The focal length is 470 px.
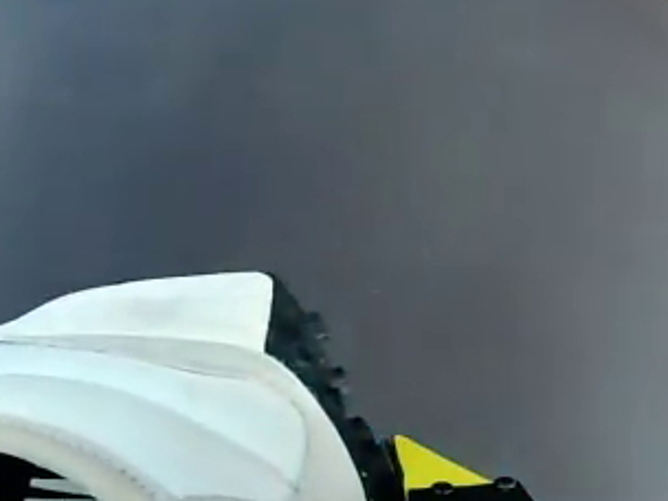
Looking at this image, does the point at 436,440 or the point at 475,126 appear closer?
the point at 436,440

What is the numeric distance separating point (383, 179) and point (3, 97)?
0.347m

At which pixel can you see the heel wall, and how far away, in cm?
(247, 493), 6.1 cm

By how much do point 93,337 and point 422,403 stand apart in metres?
0.272

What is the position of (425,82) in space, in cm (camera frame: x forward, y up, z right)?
(35.5, 13.7, 7.3)

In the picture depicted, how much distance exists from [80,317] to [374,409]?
25.1 centimetres

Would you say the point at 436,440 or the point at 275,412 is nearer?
the point at 275,412

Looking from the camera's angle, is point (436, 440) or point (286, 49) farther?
point (286, 49)

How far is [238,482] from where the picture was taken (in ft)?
0.204

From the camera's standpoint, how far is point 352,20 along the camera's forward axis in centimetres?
36.1

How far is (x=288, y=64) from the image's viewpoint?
34.9cm

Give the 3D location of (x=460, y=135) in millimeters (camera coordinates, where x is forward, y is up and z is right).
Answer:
(349, 91, 99)

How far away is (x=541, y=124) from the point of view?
358mm

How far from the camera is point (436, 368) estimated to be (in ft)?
1.043

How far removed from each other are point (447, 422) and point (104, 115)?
35.4cm

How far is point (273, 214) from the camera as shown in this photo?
0.327 meters

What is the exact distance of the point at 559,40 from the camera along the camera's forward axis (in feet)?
1.240

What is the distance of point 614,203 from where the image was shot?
0.353m
